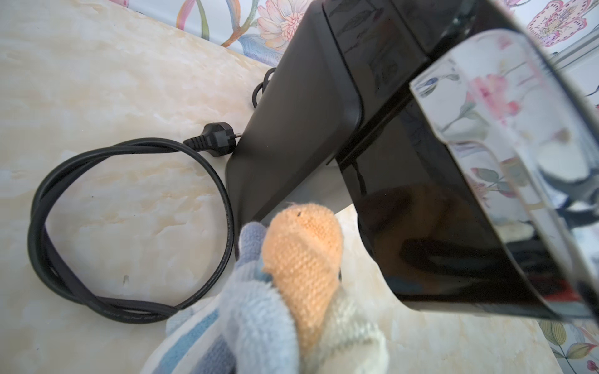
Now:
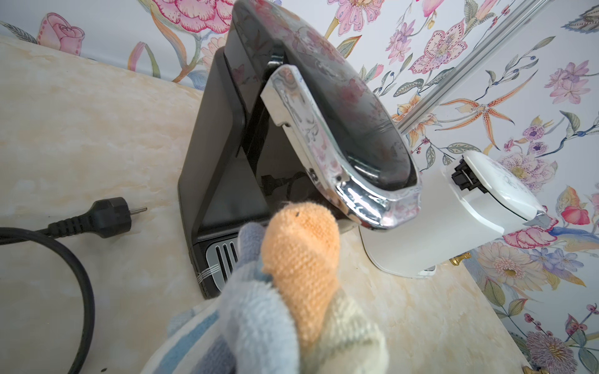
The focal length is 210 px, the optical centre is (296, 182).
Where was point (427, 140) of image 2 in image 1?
hidden
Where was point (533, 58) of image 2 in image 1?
out of view
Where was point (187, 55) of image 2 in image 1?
[241, 15]
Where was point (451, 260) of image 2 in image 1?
hidden
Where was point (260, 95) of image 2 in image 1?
[410, 83]
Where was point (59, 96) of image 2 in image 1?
[106, 53]
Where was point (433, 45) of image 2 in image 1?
[541, 20]
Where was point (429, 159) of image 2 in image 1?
hidden
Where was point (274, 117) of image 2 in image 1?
[440, 126]
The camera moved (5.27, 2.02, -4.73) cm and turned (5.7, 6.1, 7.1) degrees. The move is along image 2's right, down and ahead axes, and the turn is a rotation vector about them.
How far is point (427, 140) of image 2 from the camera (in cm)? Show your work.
In image 1: hidden, so can't triangulate
Depth by eye: about 77.2 cm
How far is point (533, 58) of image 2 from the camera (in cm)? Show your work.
In image 1: out of view, so can't triangulate
Depth by eye: about 56.7 cm
